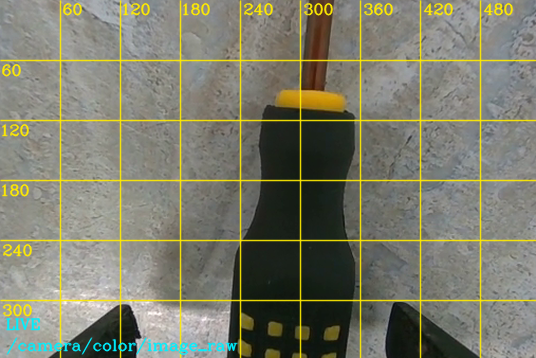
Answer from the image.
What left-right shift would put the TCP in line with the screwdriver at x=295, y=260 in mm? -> Right by 6 millimetres
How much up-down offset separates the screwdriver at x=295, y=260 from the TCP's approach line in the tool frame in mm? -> Up by 24 millimetres
